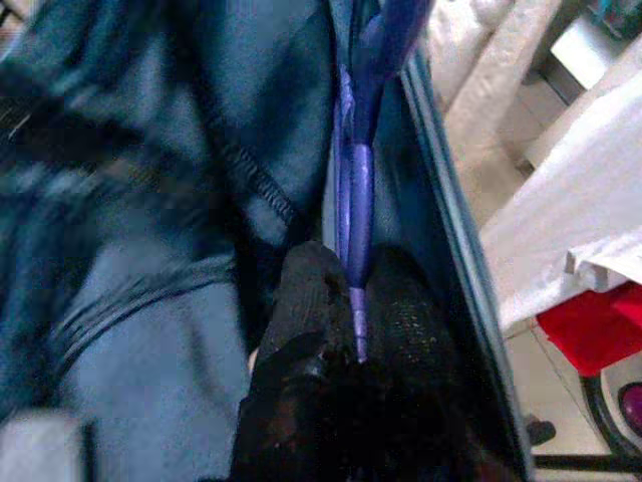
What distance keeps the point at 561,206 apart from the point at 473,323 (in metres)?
0.516

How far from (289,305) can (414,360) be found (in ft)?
0.073

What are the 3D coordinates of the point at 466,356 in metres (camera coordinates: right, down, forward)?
(0.024, 0.020, 0.066)

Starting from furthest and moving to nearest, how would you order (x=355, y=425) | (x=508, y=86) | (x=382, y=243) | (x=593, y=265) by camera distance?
(x=508, y=86), (x=593, y=265), (x=382, y=243), (x=355, y=425)

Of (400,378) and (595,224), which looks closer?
(400,378)

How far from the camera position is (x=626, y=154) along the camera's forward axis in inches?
17.05

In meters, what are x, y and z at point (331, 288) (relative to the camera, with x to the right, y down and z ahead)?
(0.002, 0.009, 0.072)

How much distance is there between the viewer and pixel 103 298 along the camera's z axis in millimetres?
151

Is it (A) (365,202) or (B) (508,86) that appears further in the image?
(B) (508,86)

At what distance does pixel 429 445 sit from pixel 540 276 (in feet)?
1.632

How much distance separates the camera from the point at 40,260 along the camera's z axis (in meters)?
0.144

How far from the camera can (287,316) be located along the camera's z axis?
67mm

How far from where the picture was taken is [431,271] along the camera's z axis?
0.077 metres

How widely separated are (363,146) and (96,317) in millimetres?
125

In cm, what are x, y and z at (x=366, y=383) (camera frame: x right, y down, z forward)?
(0.7, 2.2, 6.0)

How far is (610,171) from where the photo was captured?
0.444m

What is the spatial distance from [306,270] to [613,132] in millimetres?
544

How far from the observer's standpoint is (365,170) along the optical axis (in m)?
0.076

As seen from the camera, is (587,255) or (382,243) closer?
(382,243)

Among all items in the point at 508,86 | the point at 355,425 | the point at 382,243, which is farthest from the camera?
the point at 508,86

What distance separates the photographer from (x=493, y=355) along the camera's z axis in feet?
0.208

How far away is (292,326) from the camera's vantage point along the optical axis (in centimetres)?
6.5
